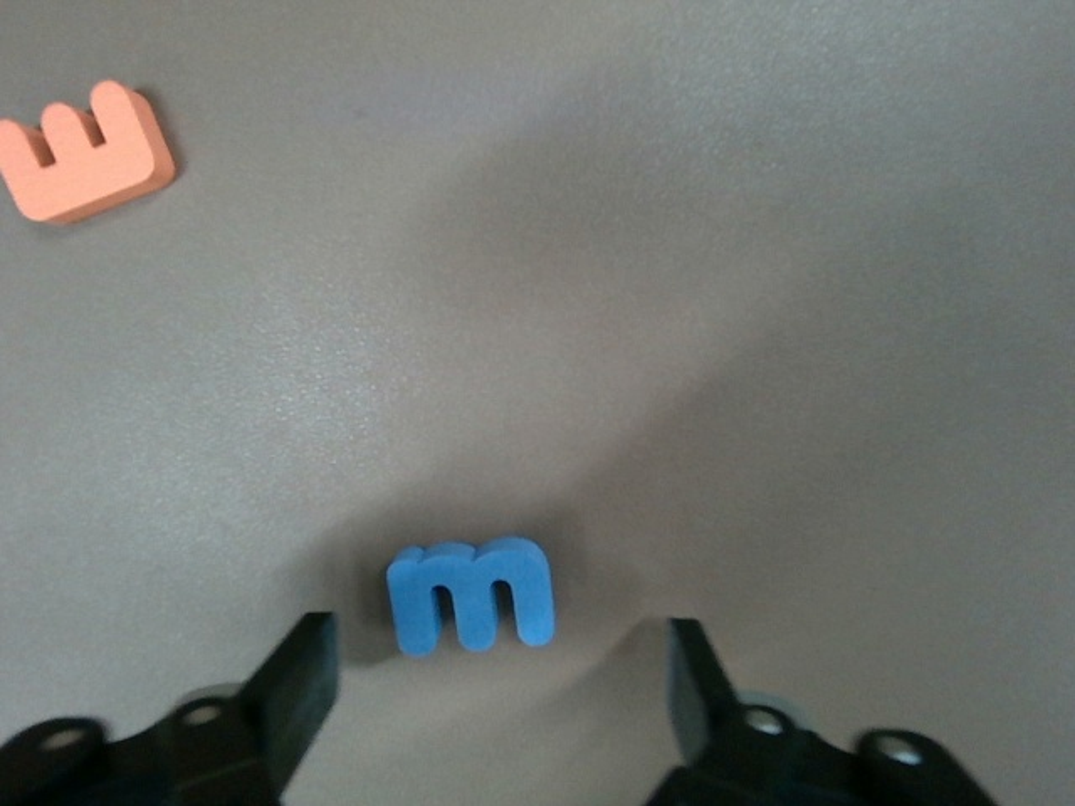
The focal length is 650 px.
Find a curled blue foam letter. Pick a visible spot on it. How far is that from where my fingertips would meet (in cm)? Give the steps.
Where the fingertips would meet: at (501, 656), depth ≈ 16.4 cm
Curled blue foam letter: at (464, 570), depth ≈ 14.7 cm
Ahead = object depth - fingertip depth = 14.7 - 16.4 = -1.7 cm
Right of the fingertips ≈ -0.7 cm
Down from the fingertips ≈ -2.6 cm
Distance = √(ahead² + right² + down²) = √((-1.7)² + (-0.7)² + (-2.6)²) = 3.2 cm
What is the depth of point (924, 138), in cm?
14.0
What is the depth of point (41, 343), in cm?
14.6
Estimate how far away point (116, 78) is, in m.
0.137
